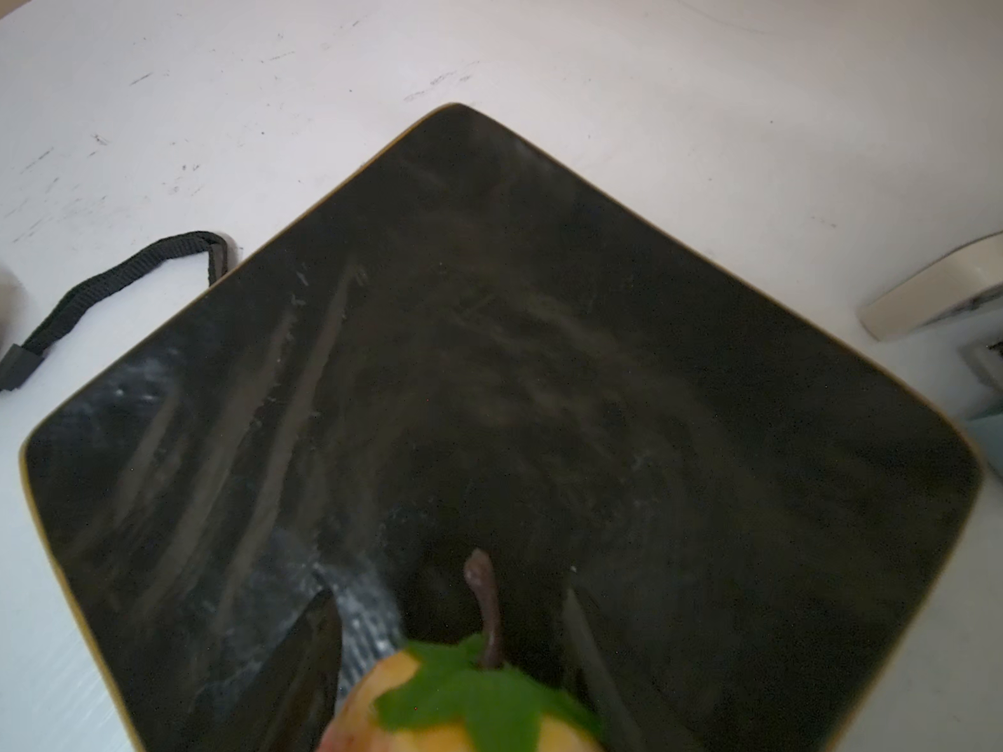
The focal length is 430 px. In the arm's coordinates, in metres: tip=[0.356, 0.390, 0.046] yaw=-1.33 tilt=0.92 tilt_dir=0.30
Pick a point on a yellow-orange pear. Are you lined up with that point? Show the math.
Yellow-orange pear: at (442, 725)
Where the gripper would land if it went straight down: (453, 609)
Offset right in the picture ≈ 0.001 m
Offset up in the picture ≈ -0.015 m
Picture right, in the arm's axes = (cos(yaw), sin(yaw)) = (cos(-1.33), sin(-1.33)) = (0.238, -0.971)
Picture up, in the arm's axes = (-sin(yaw), cos(yaw)) = (0.971, 0.238)
Move = offset right × picture right + offset up × picture up = 0.001 × (0.238, -0.971) + (-0.015) × (0.971, 0.238) = (-0.014, -0.005) m
Target = tip + move = (0.356, 0.390) + (-0.014, -0.005) = (0.342, 0.385) m
Length of the move = √((-0.014)² + (-0.005)²) = 0.015 m
Lined up (within 0.02 m)? 0.015 < 0.02, so yes
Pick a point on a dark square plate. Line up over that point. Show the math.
Dark square plate: at (489, 362)
Where the gripper would land if it went straight down: (453, 609)
Offset right in the picture ≈ 0.012 m
Offset up in the picture ≈ 0.067 m
Picture right, in the arm's axes = (cos(yaw), sin(yaw)) = (cos(-1.33), sin(-1.33)) = (0.238, -0.971)
Picture up, in the arm's axes = (-sin(yaw), cos(yaw)) = (0.971, 0.238)
Move = offset right × picture right + offset up × picture up = 0.012 × (0.238, -0.971) + 0.067 × (0.971, 0.238) = (0.068, 0.004) m
Target = tip + move = (0.356, 0.390) + (0.068, 0.004) = (0.424, 0.394) m
Length of the move = √(0.068² + 0.004²) = 0.068 m
Already lined up (within 0.02 m)? 0.068 ≥ 0.02, so no
